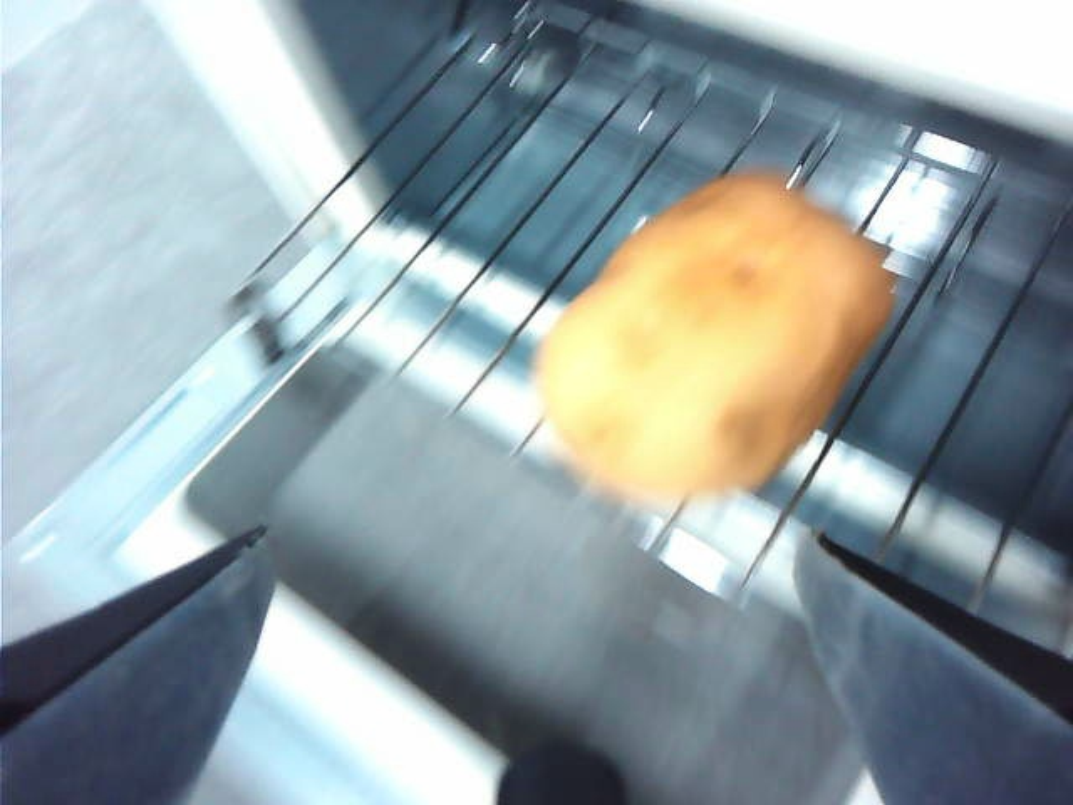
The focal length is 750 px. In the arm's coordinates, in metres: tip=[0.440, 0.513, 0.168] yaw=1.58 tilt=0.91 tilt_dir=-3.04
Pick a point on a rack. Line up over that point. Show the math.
Rack: at (488, 183)
Going straight down, the gripper lands at: (591, 687)
Error right in the image ≈ -0.035 m
Error up in the image ≈ 0.182 m
Image right, in the arm's axes = (cos(yaw), sin(yaw)) = (cos(1.58), sin(1.58)) = (-0.009, 1.000)
Image up, in the arm's axes = (-sin(yaw), cos(yaw)) = (-1.000, -0.009)
Move = error right × image right + error up × image up = -0.035 × (-0.009, 1.000) + 0.182 × (-1.000, -0.009) = (-0.182, -0.037) m
New position = tip + move = (0.440, 0.513) + (-0.182, -0.037) = (0.258, 0.476) m
Length of the move = √((-0.182)² + (-0.037)²) = 0.186 m
Lined up already (within 0.02 m)? 0.186 ≥ 0.02, so no
